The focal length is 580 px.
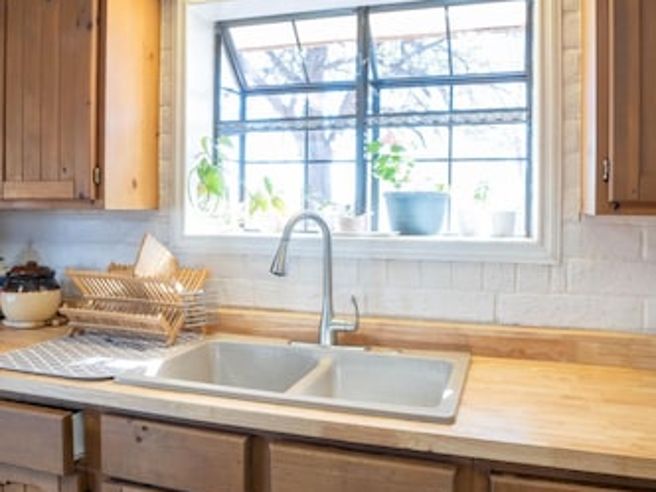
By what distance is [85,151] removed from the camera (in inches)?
71.9

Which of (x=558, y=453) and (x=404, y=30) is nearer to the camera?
(x=558, y=453)

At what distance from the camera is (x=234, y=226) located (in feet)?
7.29

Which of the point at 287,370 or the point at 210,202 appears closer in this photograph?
the point at 287,370

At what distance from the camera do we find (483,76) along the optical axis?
205cm

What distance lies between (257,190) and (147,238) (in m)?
0.45

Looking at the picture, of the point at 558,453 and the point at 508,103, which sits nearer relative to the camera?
the point at 558,453

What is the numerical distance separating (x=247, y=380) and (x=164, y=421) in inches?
19.6

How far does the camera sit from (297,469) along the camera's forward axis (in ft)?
4.17

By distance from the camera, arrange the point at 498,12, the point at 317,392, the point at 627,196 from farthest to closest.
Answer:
1. the point at 498,12
2. the point at 317,392
3. the point at 627,196

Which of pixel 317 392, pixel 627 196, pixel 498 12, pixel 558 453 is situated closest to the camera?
pixel 558 453

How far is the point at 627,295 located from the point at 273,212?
47.8 inches

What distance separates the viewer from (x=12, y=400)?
1.55 m

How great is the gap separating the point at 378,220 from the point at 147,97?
37.3 inches

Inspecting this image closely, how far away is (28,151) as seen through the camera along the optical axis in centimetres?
191

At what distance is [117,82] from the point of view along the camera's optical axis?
188 centimetres

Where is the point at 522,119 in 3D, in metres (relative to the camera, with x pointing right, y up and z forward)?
(0.67, 0.44, 2.00)

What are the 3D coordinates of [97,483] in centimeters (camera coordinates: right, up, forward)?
(-58, -60, 149)

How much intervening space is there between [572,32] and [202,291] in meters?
1.41

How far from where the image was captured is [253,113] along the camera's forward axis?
7.62 feet

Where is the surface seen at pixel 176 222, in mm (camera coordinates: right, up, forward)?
(-563, 92, 2123)

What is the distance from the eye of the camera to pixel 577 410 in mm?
1304

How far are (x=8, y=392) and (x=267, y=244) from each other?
2.91ft
